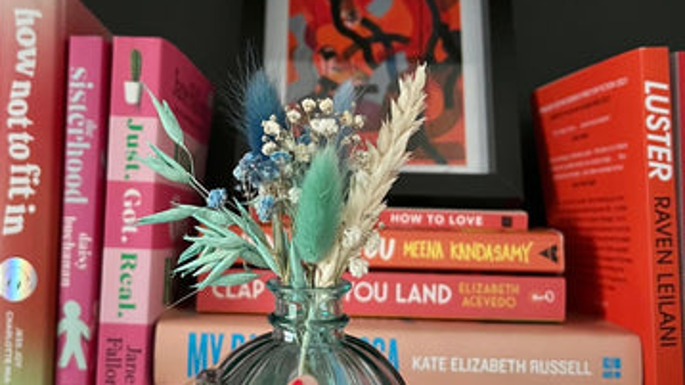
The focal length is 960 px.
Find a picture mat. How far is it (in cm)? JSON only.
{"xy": [467, 10], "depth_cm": 55.6}
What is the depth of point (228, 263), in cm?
32.7
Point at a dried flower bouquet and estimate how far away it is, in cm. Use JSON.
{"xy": [293, 186], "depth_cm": 32.4}
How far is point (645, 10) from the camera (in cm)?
58.5
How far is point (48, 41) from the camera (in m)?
0.447
